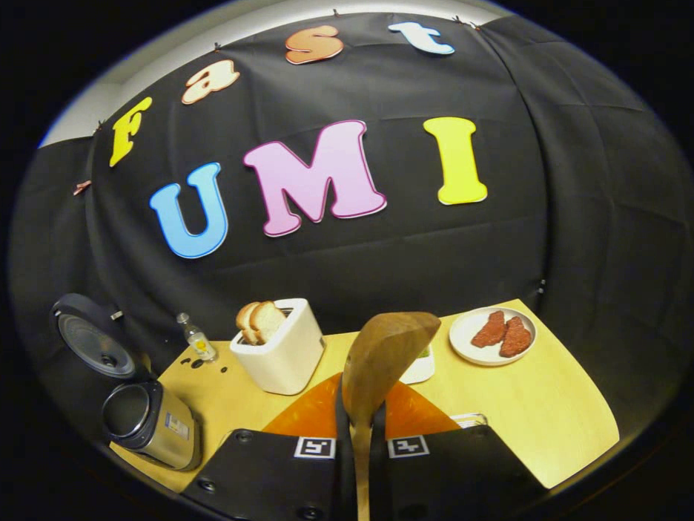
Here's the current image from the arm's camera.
The estimated depth of the wooden spoon @ 381,361 from the camera is 3 in.
Along the camera's viewing axis, the small bottle @ 196,340 is 22 in out.
In terms of distance to the camera, between pixel 486,365 and pixel 535,218 the larger belongs to pixel 535,218.
The range from the camera to pixel 282,209 is 25 in.
From the viewpoint of this photo, pixel 393,188 is 24 in away.
Measured point to point, the wooden spoon @ 381,361 and pixel 535,218 are 34 in apart.
